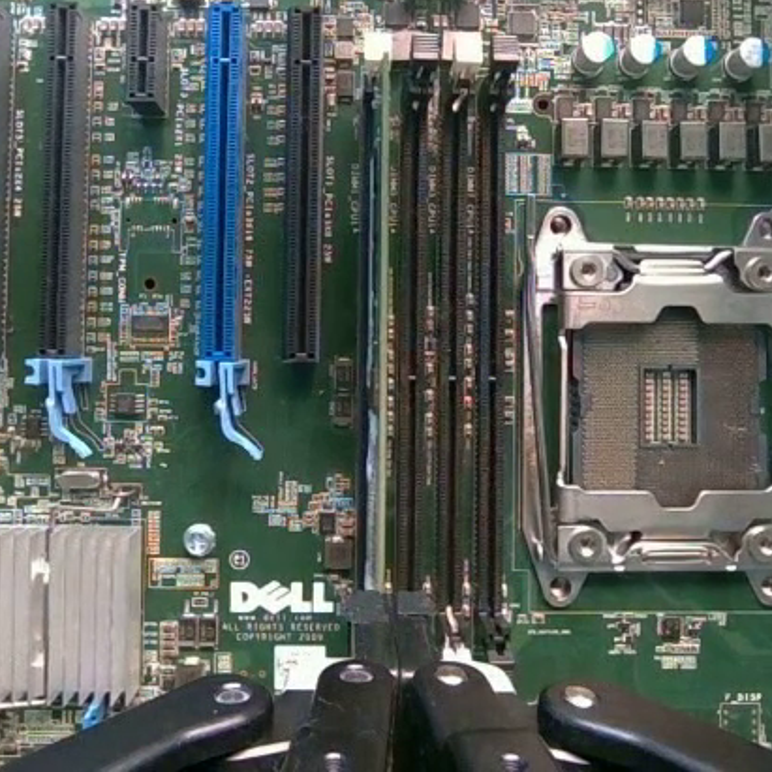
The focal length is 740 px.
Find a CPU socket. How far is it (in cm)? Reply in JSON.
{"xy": [669, 399], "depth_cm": 19.5}
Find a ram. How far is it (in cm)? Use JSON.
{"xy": [370, 324], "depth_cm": 19.1}
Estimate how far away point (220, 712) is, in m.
0.082
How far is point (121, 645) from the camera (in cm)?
18.4
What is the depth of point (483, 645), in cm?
18.7
